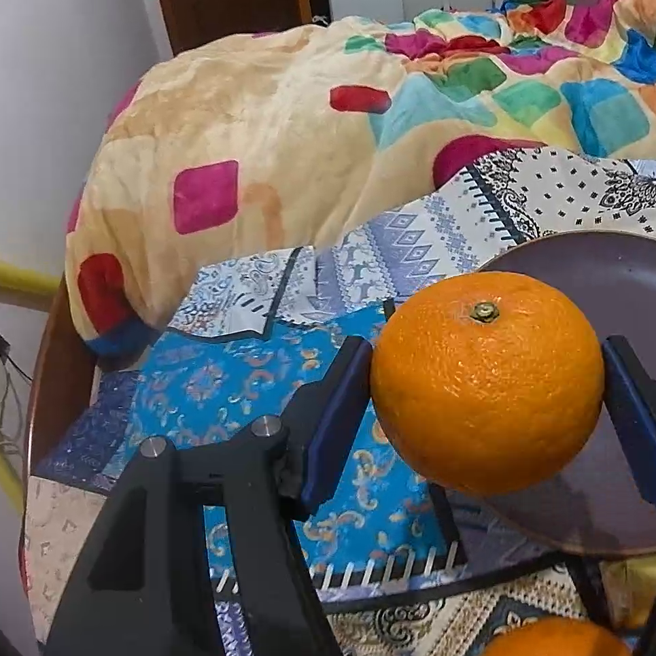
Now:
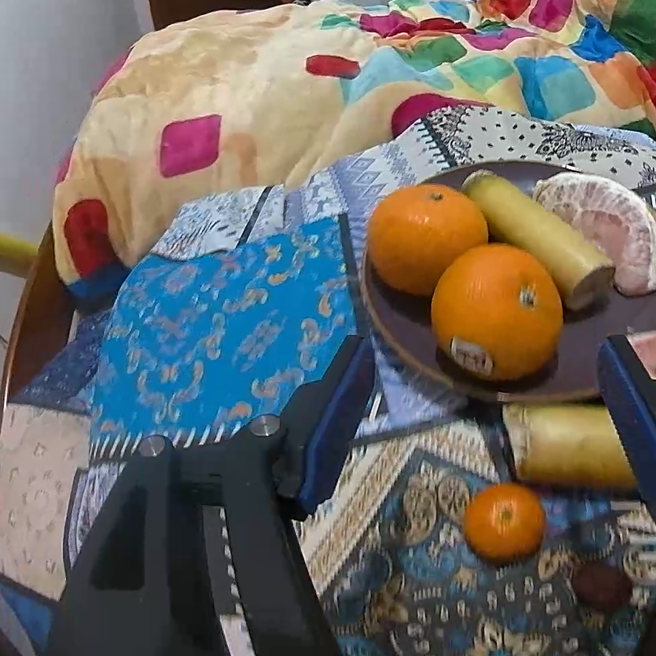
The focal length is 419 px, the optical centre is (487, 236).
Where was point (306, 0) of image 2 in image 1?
[327, 18]
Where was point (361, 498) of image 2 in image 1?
[444, 647]
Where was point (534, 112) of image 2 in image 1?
[587, 147]
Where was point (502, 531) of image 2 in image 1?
out of view
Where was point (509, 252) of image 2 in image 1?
hidden
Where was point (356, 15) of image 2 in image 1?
[381, 35]
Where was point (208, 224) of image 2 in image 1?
[231, 297]
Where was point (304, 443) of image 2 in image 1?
on the gripper
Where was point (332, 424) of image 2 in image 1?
on the gripper
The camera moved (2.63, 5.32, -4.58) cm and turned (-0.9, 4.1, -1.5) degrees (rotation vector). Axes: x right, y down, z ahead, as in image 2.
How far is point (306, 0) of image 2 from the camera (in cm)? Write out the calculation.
Match in image 1: (327, 18)
Lens distortion: too large to triangulate
Estimated depth ≈ 162.4 cm
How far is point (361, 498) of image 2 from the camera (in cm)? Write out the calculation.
Match in image 1: (444, 647)
Lens distortion: too large to triangulate
Estimated depth ≈ 15.8 cm
